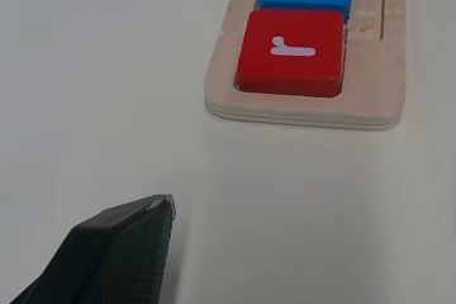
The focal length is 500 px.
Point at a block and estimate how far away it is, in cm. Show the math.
Pixel: (291, 55)
Edges: (241, 50), (342, 55)
Size in the image = √((342 − 241)² + (55 − 50)²) = 101 px
True size ≈ 3.1 cm
Distance = focal length × true size / size in the image = 500 × 3.1 / 101 = 15.3 cm
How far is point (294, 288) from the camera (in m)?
0.121
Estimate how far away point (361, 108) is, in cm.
14.4
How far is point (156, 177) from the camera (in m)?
0.139
